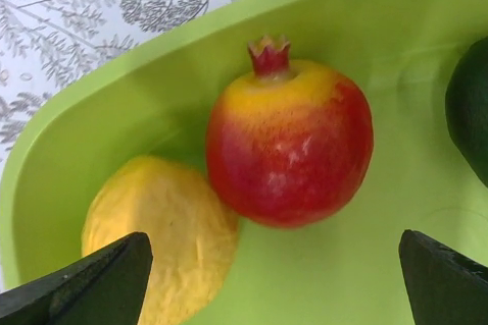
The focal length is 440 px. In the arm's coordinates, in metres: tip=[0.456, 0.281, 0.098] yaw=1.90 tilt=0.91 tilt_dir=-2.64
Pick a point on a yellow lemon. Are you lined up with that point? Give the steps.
Yellow lemon: pixel (156, 199)
Spot straight below the gripper: (295, 232)
Gap right in the picture ≈ -0.057 m
Gap up in the picture ≈ 0.015 m
Picture right, in the arm's axes = (cos(yaw), sin(yaw)) = (cos(1.90), sin(1.90)) = (-0.323, 0.946)
Picture up, in the arm's axes = (-sin(yaw), cos(yaw)) = (-0.946, -0.323)
Move = gap right × picture right + gap up × picture up = -0.057 × (-0.323, 0.946) + 0.015 × (-0.946, -0.323) = (0.004, -0.059) m
New position = tip + move = (0.456, 0.281) + (0.004, -0.059) = (0.460, 0.222) m
Distance to move = √(0.004² + (-0.059)²) = 0.059 m
Lined up (within 0.02 m)? 0.059 ≥ 0.02, so no
